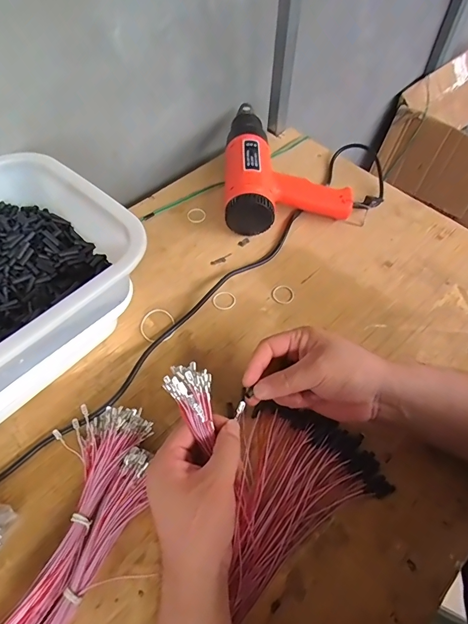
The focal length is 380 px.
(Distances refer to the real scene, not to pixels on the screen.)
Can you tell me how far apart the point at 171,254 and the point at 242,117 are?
26.9cm

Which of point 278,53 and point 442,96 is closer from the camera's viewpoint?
point 278,53

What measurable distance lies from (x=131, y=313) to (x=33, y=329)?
0.160 m

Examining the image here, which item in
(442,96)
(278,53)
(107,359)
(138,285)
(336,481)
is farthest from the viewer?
(442,96)

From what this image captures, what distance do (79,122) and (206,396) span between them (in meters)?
0.440

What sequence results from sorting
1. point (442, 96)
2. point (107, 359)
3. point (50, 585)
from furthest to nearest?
point (442, 96) > point (107, 359) > point (50, 585)

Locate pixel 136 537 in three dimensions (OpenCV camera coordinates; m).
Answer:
(-0.092, 0.213, 0.361)

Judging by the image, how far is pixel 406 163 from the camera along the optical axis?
1232 millimetres

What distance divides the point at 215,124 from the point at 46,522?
0.643 meters

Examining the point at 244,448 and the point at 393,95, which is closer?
the point at 244,448

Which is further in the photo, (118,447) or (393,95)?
(393,95)

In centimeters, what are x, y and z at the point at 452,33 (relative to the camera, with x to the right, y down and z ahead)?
(75.8, -96.5, 132.4)

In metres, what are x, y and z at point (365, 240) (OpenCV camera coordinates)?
(0.194, -0.106, 0.563)

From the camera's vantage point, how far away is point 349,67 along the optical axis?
3.670 ft

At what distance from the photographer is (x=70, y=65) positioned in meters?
0.494

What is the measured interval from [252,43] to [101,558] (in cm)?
77.2

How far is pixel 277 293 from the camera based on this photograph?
1.685ft

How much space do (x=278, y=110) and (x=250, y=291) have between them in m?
0.376

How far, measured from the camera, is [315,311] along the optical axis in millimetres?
496

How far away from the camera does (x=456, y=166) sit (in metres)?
1.137

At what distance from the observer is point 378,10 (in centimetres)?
99.5

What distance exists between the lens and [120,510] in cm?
35.9

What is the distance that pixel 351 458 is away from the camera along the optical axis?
395mm
